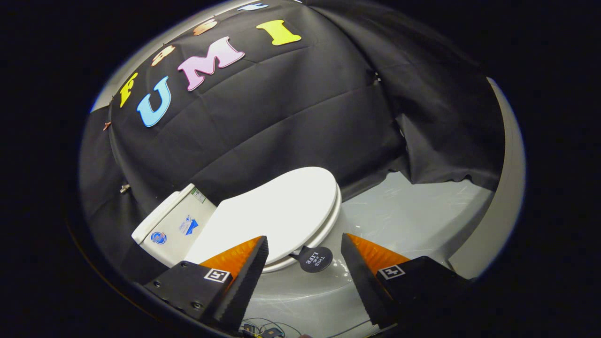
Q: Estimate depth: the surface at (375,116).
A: 69.8 centimetres
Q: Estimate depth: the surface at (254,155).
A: 68.5 centimetres
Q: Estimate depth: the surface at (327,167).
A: 75.9 centimetres
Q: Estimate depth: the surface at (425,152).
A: 62.4 centimetres
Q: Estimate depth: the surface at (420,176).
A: 60.8 centimetres
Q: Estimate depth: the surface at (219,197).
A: 72.8 centimetres
